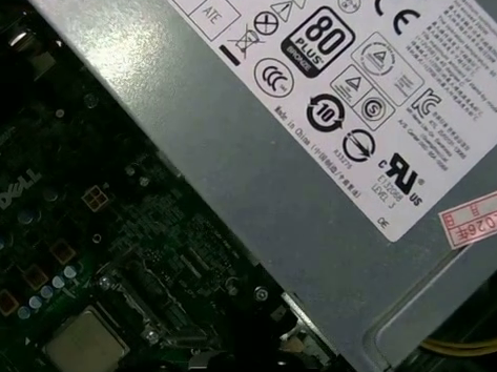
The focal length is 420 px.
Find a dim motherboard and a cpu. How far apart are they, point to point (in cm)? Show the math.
Dim motherboard: pixel (9, 212), depth ≈ 21.2 cm
Cpu: pixel (85, 346), depth ≈ 20.3 cm
Offset in the image plane ≈ 7.7 cm
Depth offset = 21.2 − 20.3 = 0.9 cm
Total distance = √(offset in the image plane² + depth offset²) = √(7.7² + 0.9²) = 7.8 cm
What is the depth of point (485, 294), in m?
0.224
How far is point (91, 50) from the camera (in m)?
0.075
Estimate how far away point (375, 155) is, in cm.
7.4
